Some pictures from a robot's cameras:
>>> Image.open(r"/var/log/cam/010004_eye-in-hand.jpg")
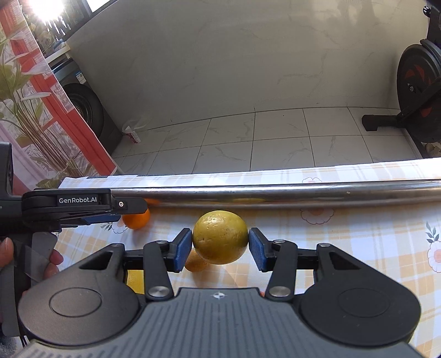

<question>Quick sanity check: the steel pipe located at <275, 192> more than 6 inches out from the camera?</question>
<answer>yes</answer>
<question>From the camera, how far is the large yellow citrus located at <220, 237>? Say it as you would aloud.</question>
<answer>five inches</answer>
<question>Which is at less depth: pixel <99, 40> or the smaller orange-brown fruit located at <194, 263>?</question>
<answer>the smaller orange-brown fruit located at <194, 263></answer>
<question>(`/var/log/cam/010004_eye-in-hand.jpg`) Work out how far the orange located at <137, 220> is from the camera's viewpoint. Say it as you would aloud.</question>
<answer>ten inches</answer>
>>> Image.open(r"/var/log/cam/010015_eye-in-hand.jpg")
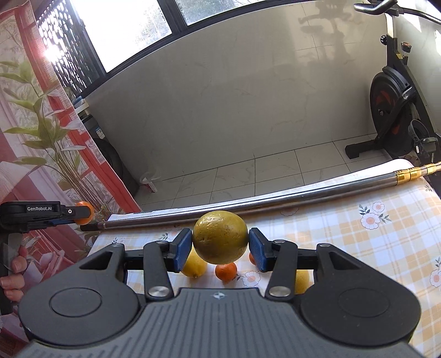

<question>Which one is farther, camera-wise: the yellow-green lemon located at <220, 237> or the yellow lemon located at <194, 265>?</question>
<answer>the yellow lemon</answer>
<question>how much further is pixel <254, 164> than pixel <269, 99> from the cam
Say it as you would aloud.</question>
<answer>ten inches</answer>
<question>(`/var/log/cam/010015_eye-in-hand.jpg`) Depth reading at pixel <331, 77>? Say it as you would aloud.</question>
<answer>forty inches</answer>
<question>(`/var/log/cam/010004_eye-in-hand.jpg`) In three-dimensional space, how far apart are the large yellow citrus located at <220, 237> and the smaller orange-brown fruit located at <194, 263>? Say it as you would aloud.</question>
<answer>four inches</answer>
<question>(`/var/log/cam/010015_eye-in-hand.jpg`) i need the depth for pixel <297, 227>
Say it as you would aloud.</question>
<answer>fourteen inches</answer>
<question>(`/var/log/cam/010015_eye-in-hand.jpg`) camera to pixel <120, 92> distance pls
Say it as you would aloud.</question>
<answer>fifty-one inches</answer>
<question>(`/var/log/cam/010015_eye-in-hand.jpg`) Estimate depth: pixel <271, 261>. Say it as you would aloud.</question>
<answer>three inches</answer>
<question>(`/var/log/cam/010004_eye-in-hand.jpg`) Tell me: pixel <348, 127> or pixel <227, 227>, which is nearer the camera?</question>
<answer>pixel <227, 227></answer>
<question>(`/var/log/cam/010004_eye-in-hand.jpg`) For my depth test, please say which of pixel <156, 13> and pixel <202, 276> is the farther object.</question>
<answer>pixel <156, 13></answer>
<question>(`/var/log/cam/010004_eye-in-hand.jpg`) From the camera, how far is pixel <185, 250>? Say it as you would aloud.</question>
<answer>four inches</answer>
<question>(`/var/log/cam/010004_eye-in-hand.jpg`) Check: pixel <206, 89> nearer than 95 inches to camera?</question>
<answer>yes</answer>
